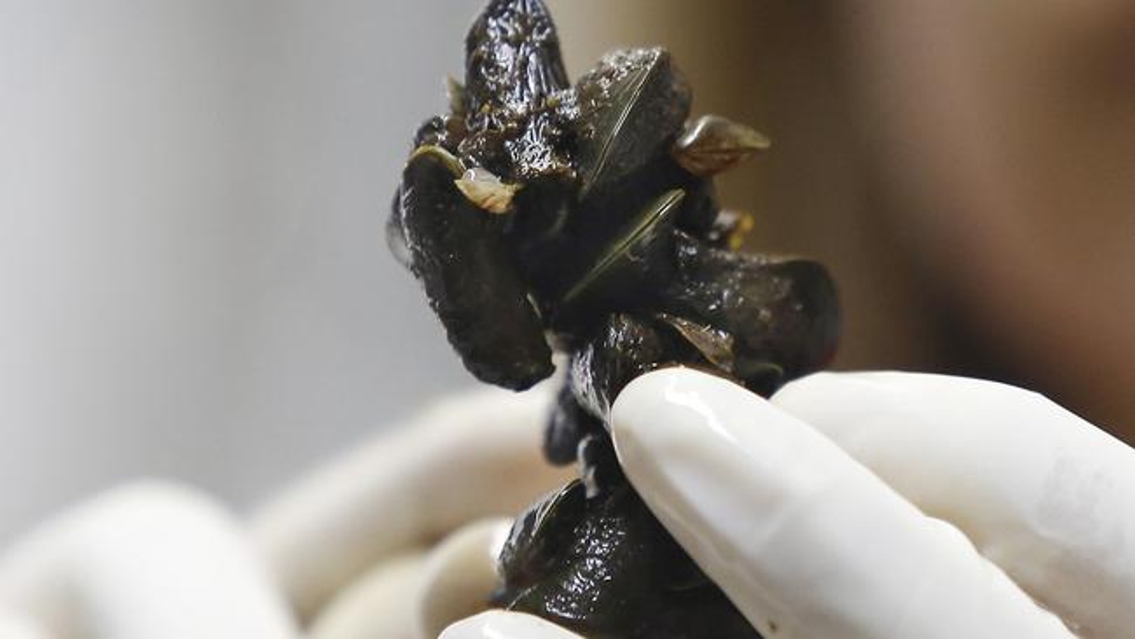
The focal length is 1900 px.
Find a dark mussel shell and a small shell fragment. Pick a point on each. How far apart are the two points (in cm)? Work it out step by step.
Dark mussel shell: at (470, 276), depth ≈ 19.7 cm
Small shell fragment: at (716, 145), depth ≈ 20.3 cm
Offset in the image plane ≈ 3.0 cm
Depth offset = 20.3 - 19.7 = 0.6 cm
Total distance = √(offset in the image plane² + depth offset²) = √(3.0² + 0.6²) = 3.1 cm
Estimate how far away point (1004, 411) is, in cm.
19.4
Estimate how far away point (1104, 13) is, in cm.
28.5
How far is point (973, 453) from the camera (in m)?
0.19
